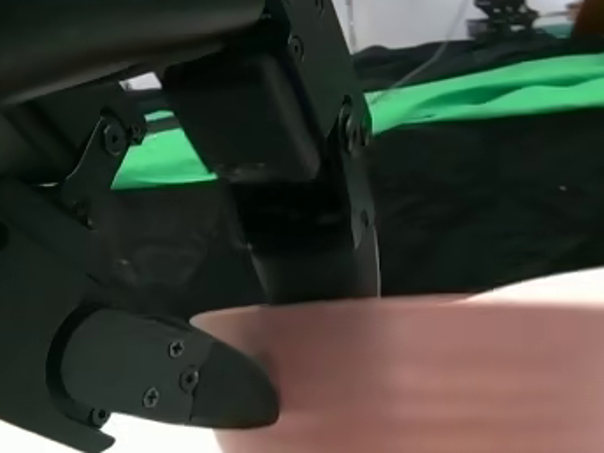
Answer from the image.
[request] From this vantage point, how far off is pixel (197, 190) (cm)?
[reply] 77.2 centimeters.
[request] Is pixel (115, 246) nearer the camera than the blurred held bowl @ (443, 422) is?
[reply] Nope.
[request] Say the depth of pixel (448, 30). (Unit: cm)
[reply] 198.8 centimeters.
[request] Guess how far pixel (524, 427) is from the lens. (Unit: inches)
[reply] 5.5 inches.
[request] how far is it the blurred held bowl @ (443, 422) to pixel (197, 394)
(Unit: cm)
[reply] 4.9 centimeters.
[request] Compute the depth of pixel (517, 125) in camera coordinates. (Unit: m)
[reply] 0.774 meters.
